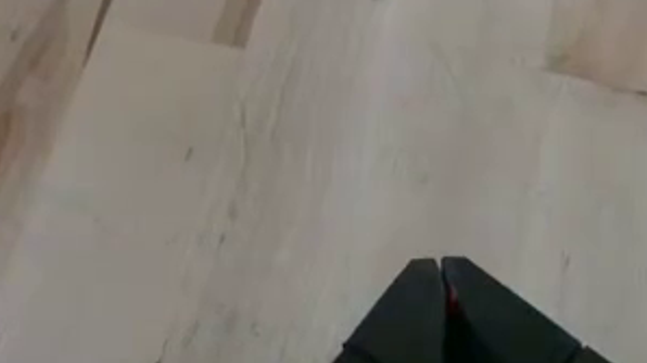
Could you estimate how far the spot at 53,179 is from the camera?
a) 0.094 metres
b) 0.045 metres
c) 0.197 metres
c)
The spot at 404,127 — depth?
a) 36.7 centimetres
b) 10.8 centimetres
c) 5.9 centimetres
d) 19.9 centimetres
d)
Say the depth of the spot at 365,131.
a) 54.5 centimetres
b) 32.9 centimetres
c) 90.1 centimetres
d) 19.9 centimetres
d)
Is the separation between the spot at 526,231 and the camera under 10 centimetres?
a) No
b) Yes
a)
